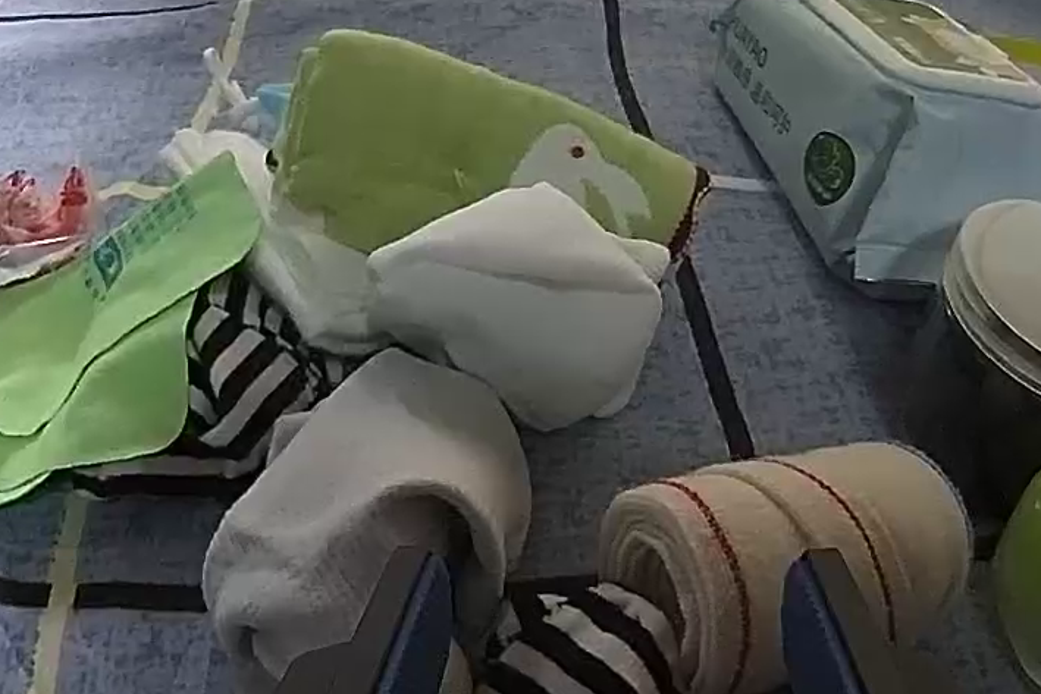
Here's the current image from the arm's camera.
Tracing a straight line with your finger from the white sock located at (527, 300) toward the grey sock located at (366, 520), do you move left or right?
left

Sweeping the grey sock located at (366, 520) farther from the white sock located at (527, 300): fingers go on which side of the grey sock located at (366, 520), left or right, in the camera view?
right

